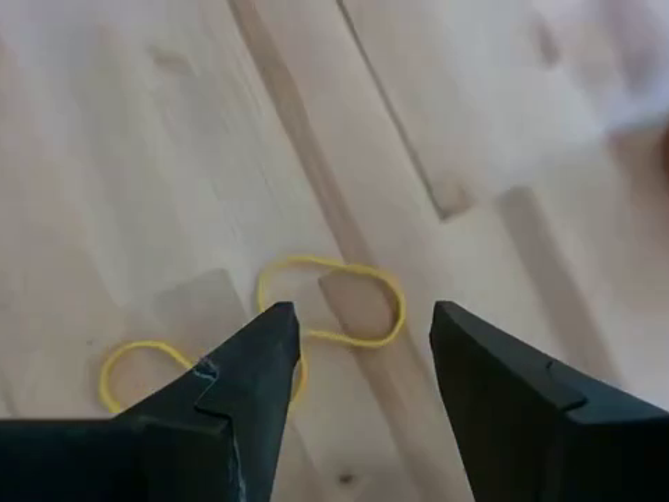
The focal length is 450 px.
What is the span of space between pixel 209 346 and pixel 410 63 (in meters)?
0.145

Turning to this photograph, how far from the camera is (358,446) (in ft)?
0.573

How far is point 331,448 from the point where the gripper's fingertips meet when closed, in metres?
0.087

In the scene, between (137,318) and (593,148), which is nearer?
(137,318)

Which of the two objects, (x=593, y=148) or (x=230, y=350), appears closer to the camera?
(x=230, y=350)

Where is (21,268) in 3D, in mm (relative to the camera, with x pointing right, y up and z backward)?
(-117, -7, -167)

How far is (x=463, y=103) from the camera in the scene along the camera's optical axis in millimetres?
197

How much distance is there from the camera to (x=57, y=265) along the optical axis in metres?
0.169

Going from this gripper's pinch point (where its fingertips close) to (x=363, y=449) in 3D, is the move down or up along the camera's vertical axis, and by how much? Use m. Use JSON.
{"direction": "down", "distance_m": 0.059}

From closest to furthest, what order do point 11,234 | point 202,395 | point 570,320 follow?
point 202,395 < point 11,234 < point 570,320

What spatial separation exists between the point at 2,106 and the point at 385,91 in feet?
0.501

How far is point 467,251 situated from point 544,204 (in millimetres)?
41

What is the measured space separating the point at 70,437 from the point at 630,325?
218 mm

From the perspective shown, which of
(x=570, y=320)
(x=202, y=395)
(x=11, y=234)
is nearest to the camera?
(x=202, y=395)

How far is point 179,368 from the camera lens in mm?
170

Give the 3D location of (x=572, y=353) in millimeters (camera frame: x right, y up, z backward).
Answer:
(99, -43, -190)

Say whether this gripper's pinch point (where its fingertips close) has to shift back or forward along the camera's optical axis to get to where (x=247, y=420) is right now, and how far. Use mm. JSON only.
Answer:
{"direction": "back", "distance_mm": 47}

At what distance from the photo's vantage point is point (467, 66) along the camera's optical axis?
0.199 metres

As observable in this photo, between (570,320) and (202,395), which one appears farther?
(570,320)

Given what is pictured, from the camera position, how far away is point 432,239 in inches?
7.40

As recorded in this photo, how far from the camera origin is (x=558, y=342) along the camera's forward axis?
19.0 centimetres

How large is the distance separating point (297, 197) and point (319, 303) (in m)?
0.043

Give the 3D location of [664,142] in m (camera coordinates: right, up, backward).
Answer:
(0.151, 0.049, -0.207)

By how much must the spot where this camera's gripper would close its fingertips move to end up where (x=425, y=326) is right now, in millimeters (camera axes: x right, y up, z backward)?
(27, -13, -74)

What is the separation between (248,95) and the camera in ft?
0.608

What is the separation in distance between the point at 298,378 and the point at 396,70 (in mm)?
135

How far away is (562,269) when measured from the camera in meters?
0.193
